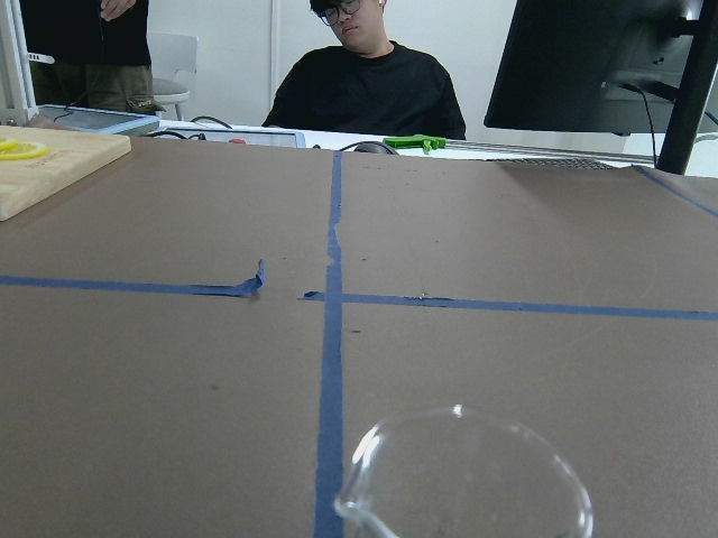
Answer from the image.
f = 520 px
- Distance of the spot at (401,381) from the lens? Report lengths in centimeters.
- 24.3 centimeters
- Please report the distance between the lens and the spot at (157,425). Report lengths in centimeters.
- 20.4 centimeters
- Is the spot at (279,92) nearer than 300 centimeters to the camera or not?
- yes
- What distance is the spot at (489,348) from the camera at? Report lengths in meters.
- 0.275 meters
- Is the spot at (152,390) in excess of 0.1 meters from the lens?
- yes
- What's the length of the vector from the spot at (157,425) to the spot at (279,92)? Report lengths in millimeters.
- 1495 millimeters
